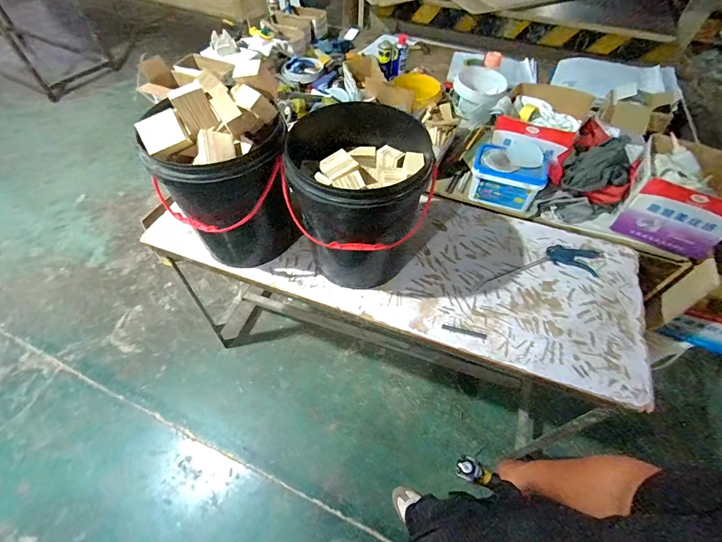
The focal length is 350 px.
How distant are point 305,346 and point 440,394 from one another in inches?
28.82

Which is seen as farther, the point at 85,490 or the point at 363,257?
the point at 85,490

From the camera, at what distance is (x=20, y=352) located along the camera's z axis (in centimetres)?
185.3

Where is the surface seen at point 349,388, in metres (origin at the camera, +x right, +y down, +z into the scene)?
(-0.055, 0.573, 1.729)

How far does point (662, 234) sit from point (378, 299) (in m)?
0.911

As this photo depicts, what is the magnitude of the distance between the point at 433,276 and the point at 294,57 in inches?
57.20

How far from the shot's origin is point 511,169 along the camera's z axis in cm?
118.2

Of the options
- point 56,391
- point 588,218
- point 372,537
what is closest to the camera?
point 588,218

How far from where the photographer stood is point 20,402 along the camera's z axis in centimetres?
171.5

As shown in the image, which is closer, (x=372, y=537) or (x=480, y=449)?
(x=372, y=537)

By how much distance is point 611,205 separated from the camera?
3.806ft

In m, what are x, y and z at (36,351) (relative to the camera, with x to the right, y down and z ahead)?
(-1.683, 0.416, 1.837)

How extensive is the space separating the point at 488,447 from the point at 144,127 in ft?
5.408

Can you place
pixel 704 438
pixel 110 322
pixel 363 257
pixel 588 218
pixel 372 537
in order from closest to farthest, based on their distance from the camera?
pixel 363 257, pixel 588 218, pixel 372 537, pixel 704 438, pixel 110 322

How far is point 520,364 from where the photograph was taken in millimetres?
903

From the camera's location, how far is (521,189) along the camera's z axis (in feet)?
3.775

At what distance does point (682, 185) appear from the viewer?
1.017m

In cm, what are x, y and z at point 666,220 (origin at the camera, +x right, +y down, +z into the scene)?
(91.6, -15.2, 106.1)

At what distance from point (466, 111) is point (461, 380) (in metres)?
1.179

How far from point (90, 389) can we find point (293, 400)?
39.34 inches

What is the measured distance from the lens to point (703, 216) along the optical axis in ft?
3.266

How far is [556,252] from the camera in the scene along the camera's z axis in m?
1.112

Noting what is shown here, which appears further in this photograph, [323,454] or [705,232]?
[323,454]
